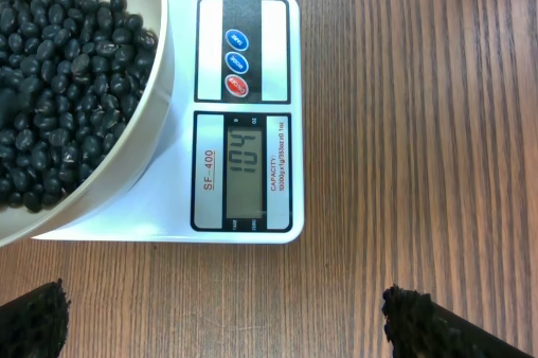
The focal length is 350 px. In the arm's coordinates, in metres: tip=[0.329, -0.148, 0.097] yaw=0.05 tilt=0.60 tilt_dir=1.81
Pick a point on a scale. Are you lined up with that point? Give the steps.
Scale: at (216, 193)
Where the gripper would land if lowered straight down: (258, 265)
Offset right in the picture ≈ -0.022 m
Offset up in the picture ≈ 0.040 m
Picture right, in the arm's axes = (cos(yaw), sin(yaw)) = (cos(0.05), sin(0.05)) = (0.999, 0.050)
Picture up, in the arm's axes = (-sin(yaw), cos(yaw)) = (-0.050, 0.999)
Move = offset right × picture right + offset up × picture up = -0.022 × (0.999, 0.050) + 0.040 × (-0.050, 0.999) = (-0.024, 0.039) m
Goal = tip + move = (0.329, -0.148) + (-0.024, 0.039) = (0.305, -0.109) m
Length of the move = √((-0.024)² + 0.039²) = 0.046 m
Lined up (within 0.02 m)? 0.046 ≥ 0.02, so no
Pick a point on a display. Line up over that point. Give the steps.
Display: at (245, 138)
Where the gripper would land if lowered straight down: (258, 265)
Offset right in the picture ≈ -0.006 m
Offset up in the picture ≈ 0.072 m
Picture right, in the arm's axes = (cos(yaw), sin(yaw)) = (cos(0.05), sin(0.05)) = (0.999, 0.050)
Picture up, in the arm's axes = (-sin(yaw), cos(yaw)) = (-0.050, 0.999)
Move = offset right × picture right + offset up × picture up = -0.006 × (0.999, 0.050) + 0.072 × (-0.050, 0.999) = (-0.010, 0.072) m
Goal = tip + move = (0.329, -0.148) + (-0.010, 0.072) = (0.319, -0.076) m
Length of the move = √((-0.010)² + 0.072²) = 0.073 m
Lined up before moving (within 0.02 m)? 0.073 ≥ 0.02, so no
